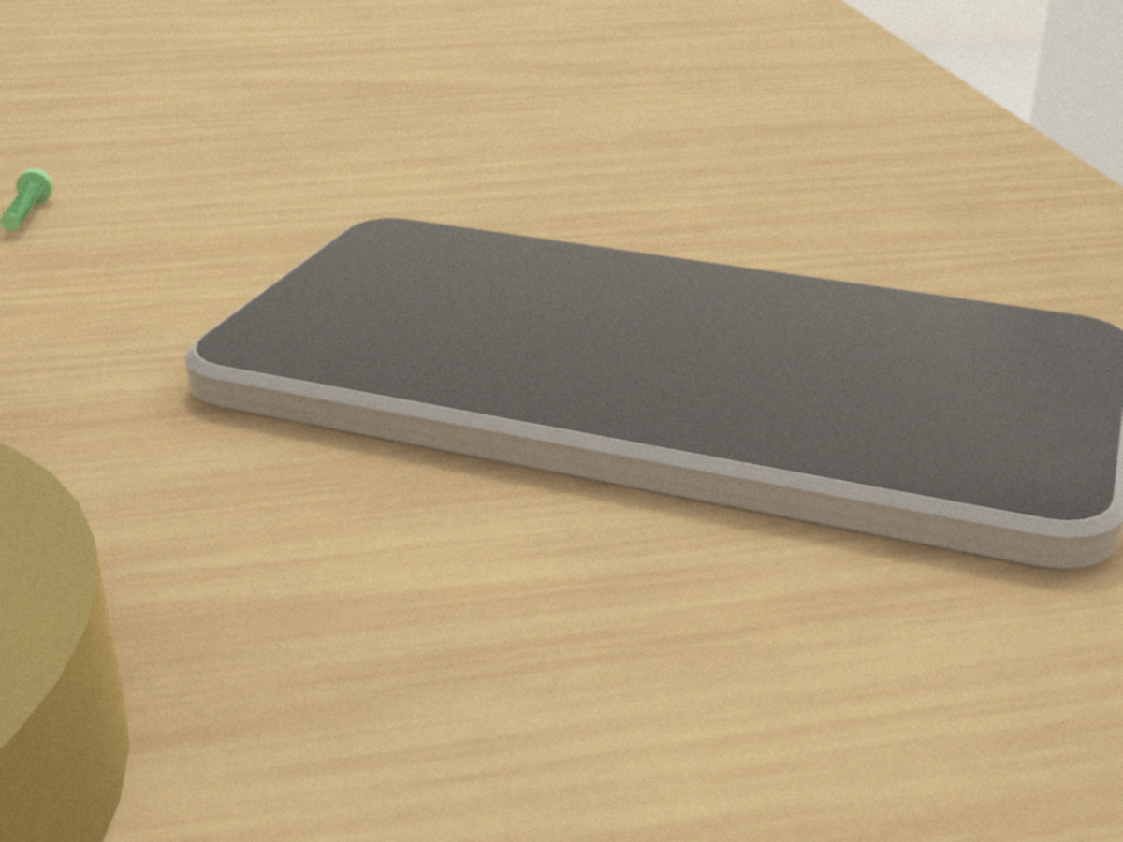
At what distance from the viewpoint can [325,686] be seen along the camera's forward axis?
7.18 inches

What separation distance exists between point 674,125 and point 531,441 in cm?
17.4

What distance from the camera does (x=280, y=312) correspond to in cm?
25.8

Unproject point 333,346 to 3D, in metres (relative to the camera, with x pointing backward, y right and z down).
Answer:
(-0.247, -0.038, -0.012)

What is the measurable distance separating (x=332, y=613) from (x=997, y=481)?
0.310 ft

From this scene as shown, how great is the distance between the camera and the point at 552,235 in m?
0.311

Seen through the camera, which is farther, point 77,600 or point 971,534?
point 971,534

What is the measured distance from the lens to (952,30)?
117.26 inches

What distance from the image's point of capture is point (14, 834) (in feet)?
0.465

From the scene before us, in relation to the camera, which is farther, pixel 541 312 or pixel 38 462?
pixel 541 312

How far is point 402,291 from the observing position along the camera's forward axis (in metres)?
0.266

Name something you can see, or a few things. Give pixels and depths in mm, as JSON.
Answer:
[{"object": "bolt", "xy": [28, 195], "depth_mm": 318}]

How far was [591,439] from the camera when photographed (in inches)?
8.67

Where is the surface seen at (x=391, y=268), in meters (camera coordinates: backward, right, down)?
(-0.275, -0.032, -0.028)

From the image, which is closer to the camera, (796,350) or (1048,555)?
(1048,555)

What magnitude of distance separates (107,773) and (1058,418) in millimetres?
146

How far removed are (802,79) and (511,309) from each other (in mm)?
186

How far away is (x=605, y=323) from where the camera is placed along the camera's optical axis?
25.4 cm
